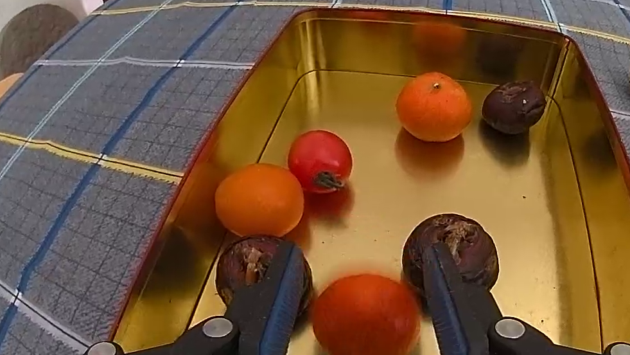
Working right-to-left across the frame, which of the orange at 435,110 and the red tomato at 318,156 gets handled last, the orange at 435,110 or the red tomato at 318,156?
the red tomato
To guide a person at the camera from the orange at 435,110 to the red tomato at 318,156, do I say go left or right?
left
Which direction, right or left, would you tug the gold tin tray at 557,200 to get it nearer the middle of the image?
left
